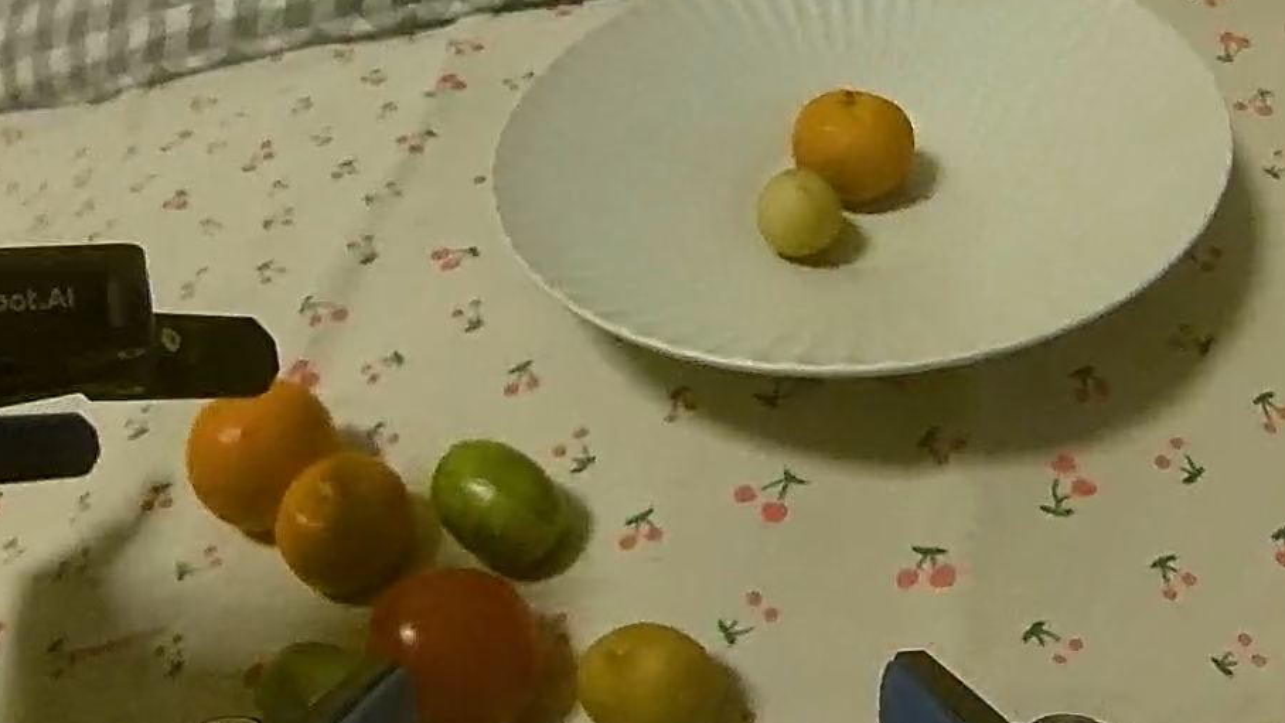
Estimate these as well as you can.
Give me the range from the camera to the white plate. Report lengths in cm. About 29.5 cm
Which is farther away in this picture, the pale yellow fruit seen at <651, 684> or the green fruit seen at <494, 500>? The green fruit
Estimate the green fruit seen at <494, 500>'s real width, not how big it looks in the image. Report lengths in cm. About 3.6 cm
